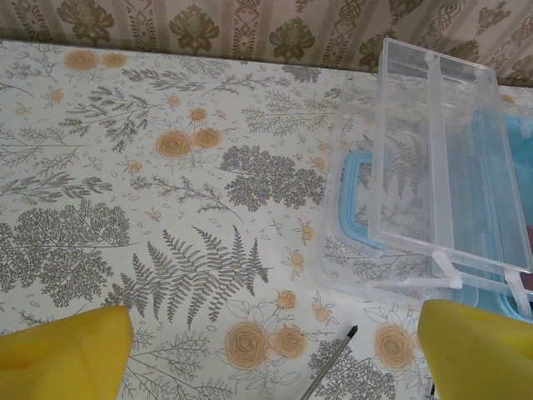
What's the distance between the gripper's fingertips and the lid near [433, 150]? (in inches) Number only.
10.5
